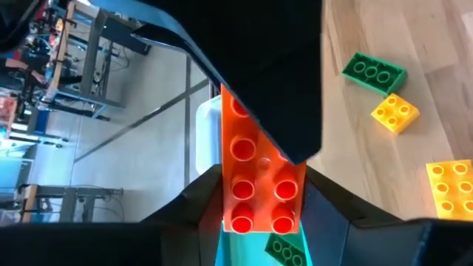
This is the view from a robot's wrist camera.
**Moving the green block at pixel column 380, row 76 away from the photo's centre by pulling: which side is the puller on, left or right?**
right

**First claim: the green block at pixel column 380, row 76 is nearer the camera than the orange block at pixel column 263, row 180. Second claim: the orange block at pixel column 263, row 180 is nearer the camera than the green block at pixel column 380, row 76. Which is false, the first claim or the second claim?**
the first claim

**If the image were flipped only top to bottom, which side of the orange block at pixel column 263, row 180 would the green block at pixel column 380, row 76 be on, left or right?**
right

